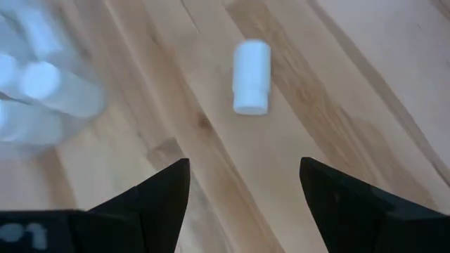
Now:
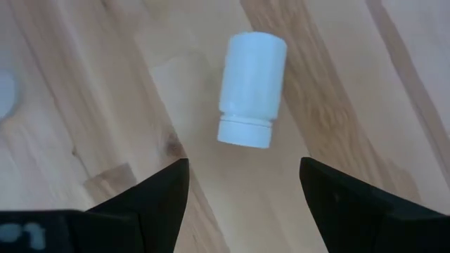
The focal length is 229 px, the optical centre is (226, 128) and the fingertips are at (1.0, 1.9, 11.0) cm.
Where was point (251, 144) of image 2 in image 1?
[256, 112]
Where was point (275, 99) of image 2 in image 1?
[267, 79]
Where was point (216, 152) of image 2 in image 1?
[234, 122]
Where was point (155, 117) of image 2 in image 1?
[190, 104]
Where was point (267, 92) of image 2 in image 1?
[261, 74]
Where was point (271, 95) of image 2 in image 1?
[263, 77]
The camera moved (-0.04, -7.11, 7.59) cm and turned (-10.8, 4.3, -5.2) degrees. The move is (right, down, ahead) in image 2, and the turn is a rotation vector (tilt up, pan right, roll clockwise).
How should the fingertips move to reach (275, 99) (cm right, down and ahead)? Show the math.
Match in image 1: (267, 79)
Lens distortion: small
Corrected for the turn = (267, 79) rotated by (10.8, -4.3, 5.2) degrees = (258, 36)
Disparity in y = 36 - 99 = -63 px
Pixels from centre = 36 - 128 = -92 px
Depth = (focal length · move down - pixels from centre · move ahead) / disparity = (229 · (-7.11) - (-92) · 7.59) / (-63) = (-1628.19 - (-698.28)) / (-63) = -929.91 / (-63) = 14.8 cm
Right of the camera = (x - centre x) · depth / focal length = (275 - 226) · 14.8 / 229 = 3.2 cm
Down from the camera = (y - centre y) · depth / focal length = (99 - 128) · 14.8 / 229 = -1.9 cm
Offset = (right, down, depth) - fingertips = (3.2, -1.9, 14.8) - (1.0, 1.9, 11.0) = (2.2, -3.8, 3.8) cm
Between the fingers? no
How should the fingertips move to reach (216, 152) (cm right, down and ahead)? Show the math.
Match in image 1: (234, 122)
Lens distortion: small
Corrected for the turn = (234, 122) rotated by (10.8, -4.3, 5.2) degrees = (219, 78)
Disparity in y = 78 - 152 = -74 px
Pixels from centre = 78 - 128 = -50 px
Depth = (focal length · move down - pixels from centre · move ahead) / disparity = (229 · (-7.11) - (-50) · 7.59) / (-74) = (-1628.19 - (-379.5)) / (-74) = -1248.69 / (-74) = 16.9 cm
Right of the camera = (x - centre x) · depth / focal length = (216 - 226) · 16.9 / 229 = -0.7 cm
Down from the camera = (y - centre y) · depth / focal length = (152 - 128) · 16.9 / 229 = 1.8 cm
Offset = (right, down, depth) - fingertips = (-0.7, 1.8, 16.9) - (1.0, 1.9, 11.0) = (-1.7, -0.1, 5.9) cm
Between the fingers? no
